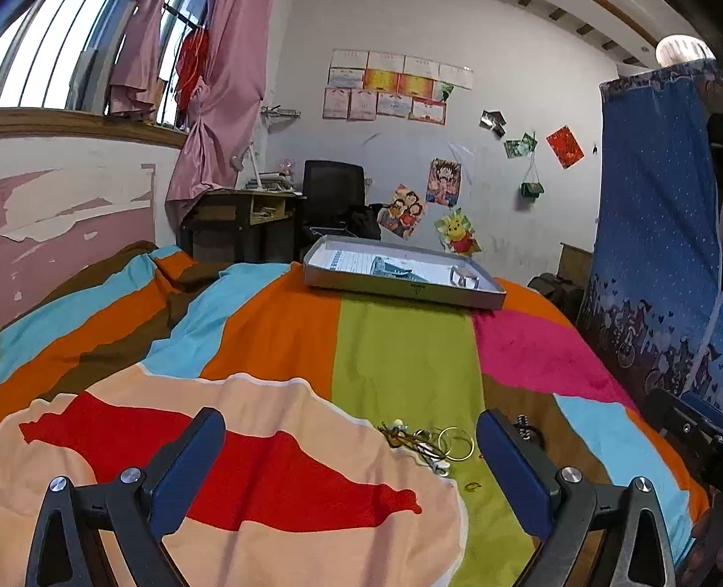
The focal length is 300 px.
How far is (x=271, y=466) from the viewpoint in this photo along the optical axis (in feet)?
0.704

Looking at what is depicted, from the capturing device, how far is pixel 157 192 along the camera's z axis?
0.988m

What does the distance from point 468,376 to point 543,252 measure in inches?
95.11

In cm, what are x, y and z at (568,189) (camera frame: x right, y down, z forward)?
(182.1, -96.7, 210.9)

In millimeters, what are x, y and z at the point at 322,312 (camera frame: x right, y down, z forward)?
(-58, 28, 446)

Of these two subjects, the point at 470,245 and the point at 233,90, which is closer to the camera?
the point at 233,90

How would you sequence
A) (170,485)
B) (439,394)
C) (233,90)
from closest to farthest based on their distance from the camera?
(170,485) → (439,394) → (233,90)

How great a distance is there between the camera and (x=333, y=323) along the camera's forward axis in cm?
43.3

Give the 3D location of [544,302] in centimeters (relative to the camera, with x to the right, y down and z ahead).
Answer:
(42.2, 1.0, 60.6)

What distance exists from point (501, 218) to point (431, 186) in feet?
2.045

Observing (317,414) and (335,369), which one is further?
(335,369)

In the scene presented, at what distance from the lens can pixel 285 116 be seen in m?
2.060

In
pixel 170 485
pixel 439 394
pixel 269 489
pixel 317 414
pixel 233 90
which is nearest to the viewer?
pixel 170 485

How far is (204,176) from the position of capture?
1184 mm

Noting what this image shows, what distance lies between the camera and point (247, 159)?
1.726 metres

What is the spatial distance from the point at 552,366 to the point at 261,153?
231.4 centimetres

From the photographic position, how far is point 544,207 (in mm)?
2173

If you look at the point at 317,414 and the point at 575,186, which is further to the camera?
the point at 575,186

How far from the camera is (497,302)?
0.479 m

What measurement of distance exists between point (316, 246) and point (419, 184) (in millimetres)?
1838

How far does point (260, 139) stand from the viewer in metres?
2.014

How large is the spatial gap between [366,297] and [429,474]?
290 millimetres

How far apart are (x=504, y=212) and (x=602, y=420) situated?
221.9cm
